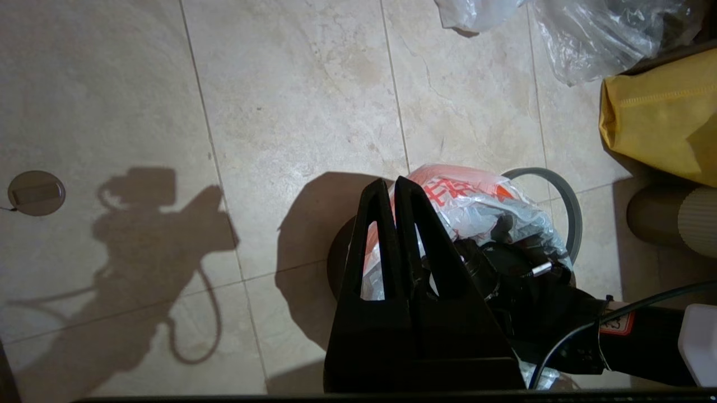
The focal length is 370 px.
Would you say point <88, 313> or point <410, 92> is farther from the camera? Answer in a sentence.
Point <410, 92> lies farther out.
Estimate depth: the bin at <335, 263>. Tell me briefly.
Looks like 592 millimeters.
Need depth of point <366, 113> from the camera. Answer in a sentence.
It's about 611 millimeters away.
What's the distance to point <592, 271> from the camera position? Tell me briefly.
Depth: 784 millimeters.
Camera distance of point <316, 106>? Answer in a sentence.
That's 586 millimeters.
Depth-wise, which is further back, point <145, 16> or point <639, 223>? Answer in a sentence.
Point <639, 223> is further away.
